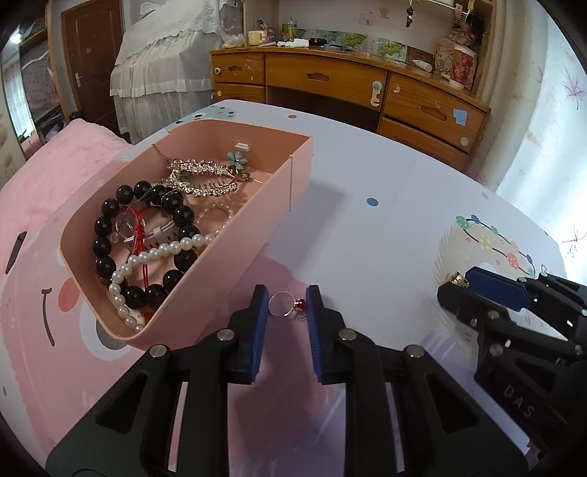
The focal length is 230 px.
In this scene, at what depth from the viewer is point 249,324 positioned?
84 millimetres

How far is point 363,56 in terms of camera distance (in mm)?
584

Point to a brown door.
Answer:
(91,55)

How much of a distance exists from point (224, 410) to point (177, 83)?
1335mm

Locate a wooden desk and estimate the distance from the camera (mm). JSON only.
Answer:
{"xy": [330, 76], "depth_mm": 657}

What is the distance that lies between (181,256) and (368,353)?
4.48 inches

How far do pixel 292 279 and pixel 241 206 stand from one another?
0.076 m

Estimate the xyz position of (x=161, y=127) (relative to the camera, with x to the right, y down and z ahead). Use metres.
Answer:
(-0.873, -0.712, 1.268)

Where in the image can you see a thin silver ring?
(288, 305)

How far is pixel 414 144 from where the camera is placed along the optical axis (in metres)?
0.648

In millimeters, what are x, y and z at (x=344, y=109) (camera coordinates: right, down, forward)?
(209, -448, 730)

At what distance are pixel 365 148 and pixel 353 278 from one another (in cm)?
17.9

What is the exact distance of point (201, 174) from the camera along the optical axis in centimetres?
20.7

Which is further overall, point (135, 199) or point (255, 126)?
point (255, 126)

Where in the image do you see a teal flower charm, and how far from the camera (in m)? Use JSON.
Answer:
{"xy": [237, 159], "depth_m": 0.203}

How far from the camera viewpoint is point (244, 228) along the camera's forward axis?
121mm

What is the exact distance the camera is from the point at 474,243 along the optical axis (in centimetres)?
16.0

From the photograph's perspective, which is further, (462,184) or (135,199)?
(462,184)

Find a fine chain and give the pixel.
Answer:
(163, 155)

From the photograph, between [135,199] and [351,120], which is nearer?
[135,199]

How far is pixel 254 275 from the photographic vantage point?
14.3 centimetres

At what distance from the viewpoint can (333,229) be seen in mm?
169

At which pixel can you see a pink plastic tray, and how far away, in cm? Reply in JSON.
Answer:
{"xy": [256, 205], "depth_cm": 12.4}
